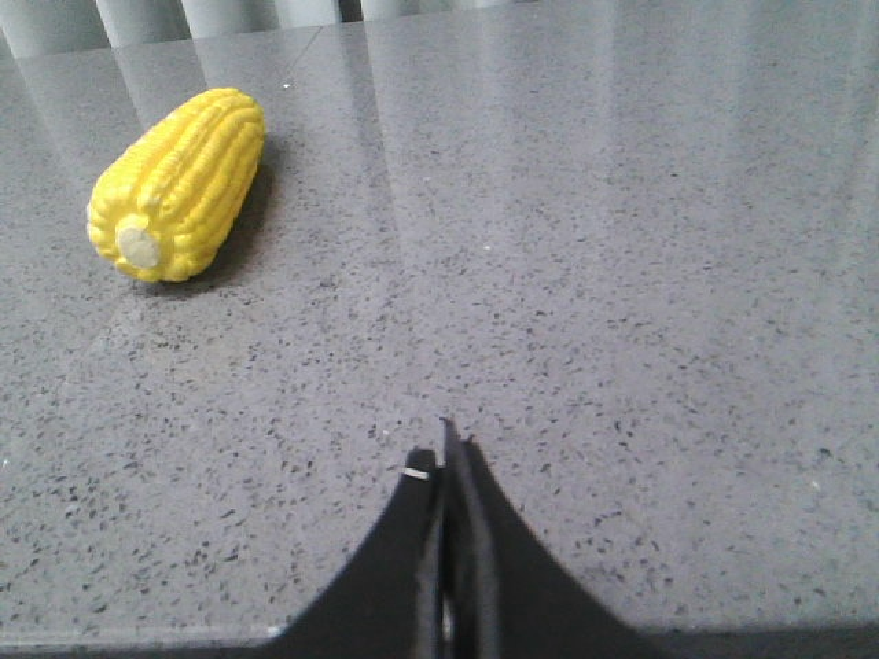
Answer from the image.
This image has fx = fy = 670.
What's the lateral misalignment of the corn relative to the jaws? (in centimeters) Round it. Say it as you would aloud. Ten centimetres to the left
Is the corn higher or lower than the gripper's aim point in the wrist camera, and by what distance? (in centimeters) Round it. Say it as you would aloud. Two centimetres up
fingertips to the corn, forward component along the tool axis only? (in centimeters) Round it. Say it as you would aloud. Fifteen centimetres
